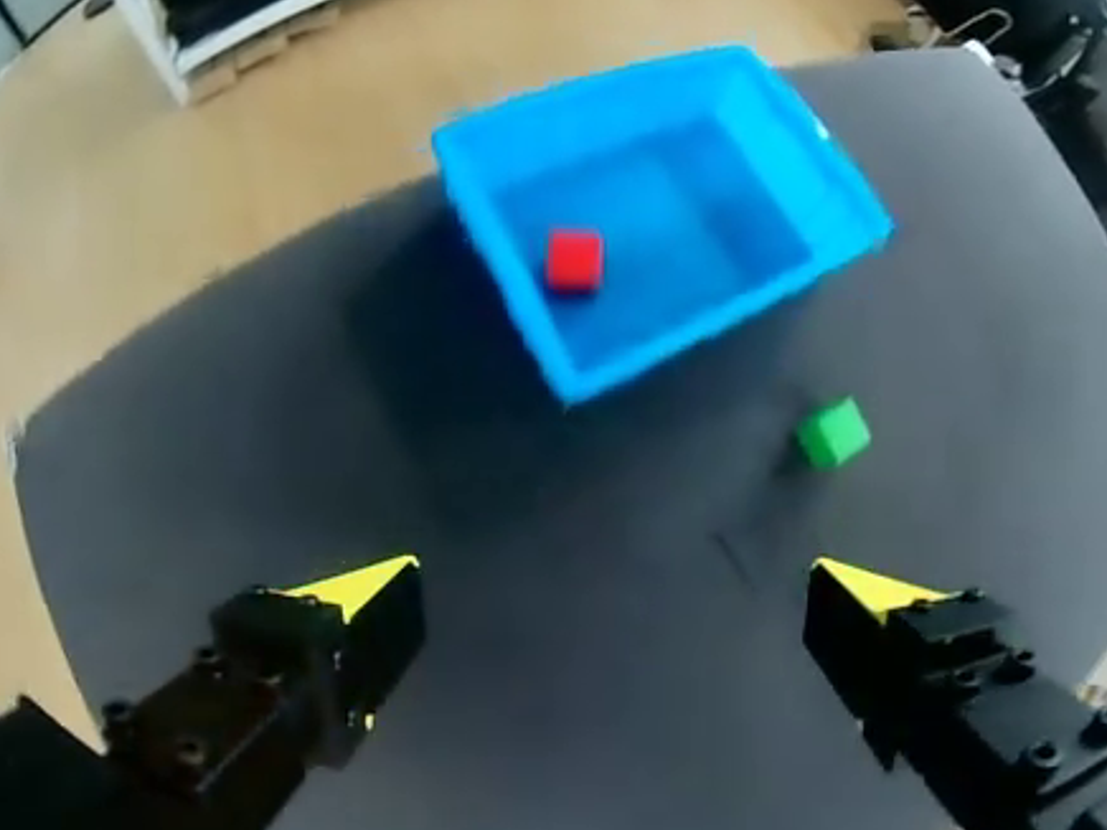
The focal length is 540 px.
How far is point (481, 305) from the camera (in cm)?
31.4
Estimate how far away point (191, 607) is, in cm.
23.0
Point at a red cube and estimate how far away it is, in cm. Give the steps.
Location: (575, 262)
Edges: (575, 229), (575, 293)
Size in the image = 293 - 229 = 64 px
Actual size: about 3.7 cm
Depth = focal length * actual size / size in the image = 540 * 3.7 / 64 = 31.2 cm
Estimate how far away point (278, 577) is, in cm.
25.3
